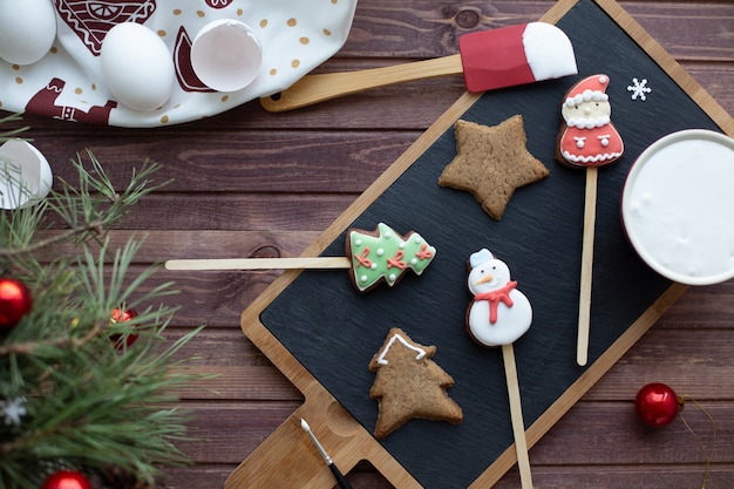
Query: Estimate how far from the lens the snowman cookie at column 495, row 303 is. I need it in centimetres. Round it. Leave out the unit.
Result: 68
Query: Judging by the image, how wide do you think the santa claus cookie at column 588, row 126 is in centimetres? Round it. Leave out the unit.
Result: 3
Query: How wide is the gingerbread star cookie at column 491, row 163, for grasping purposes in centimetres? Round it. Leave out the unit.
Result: 6
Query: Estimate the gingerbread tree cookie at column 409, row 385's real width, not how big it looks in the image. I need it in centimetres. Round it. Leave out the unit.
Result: 6
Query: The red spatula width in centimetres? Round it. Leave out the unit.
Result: 3
